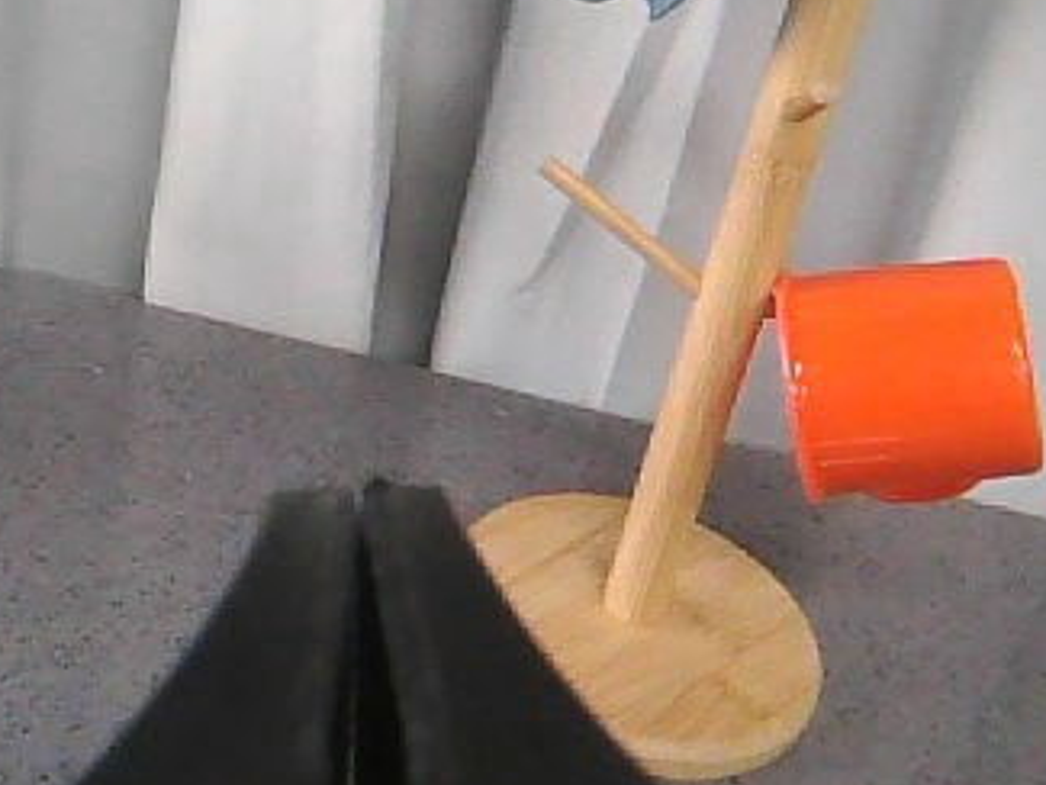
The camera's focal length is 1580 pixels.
Question: Imagine arms parked at each side of the frame. Which arm, right or left, would need to stretch more to reach the cup?
Answer: left

Question: Before grasping, the arm should get the cup into the image centre. Should the camera yaw right or left?
Answer: right

